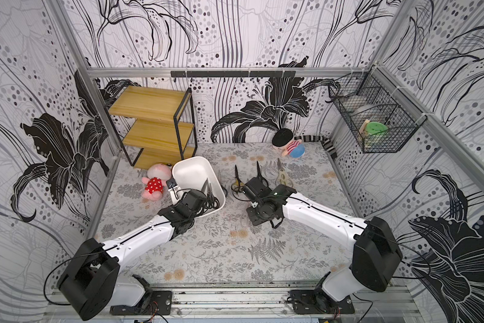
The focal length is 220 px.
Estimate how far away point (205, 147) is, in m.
1.232
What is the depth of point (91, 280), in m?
0.419
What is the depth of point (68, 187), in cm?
86.0
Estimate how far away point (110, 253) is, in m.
0.452
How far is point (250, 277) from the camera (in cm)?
80.8
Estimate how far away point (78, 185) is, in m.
0.924
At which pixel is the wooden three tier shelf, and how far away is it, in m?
(151, 126), 1.068 m
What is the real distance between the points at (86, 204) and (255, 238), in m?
0.746
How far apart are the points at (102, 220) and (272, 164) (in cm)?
83.9
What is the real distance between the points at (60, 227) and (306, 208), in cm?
84.9
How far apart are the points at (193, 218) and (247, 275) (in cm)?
32.9
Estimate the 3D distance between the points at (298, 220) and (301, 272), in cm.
37.0
